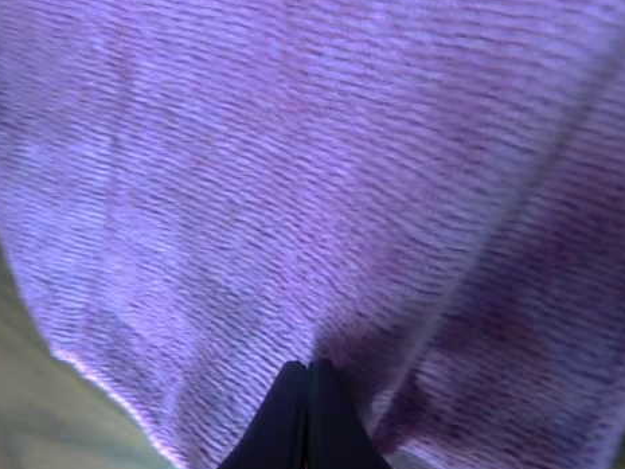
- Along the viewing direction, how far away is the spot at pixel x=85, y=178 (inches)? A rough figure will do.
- Somewhere near 5 inches.
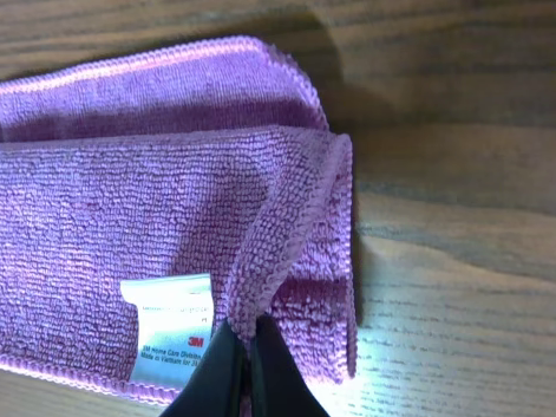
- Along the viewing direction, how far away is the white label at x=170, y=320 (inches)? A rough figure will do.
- Somewhere near 5 inches.
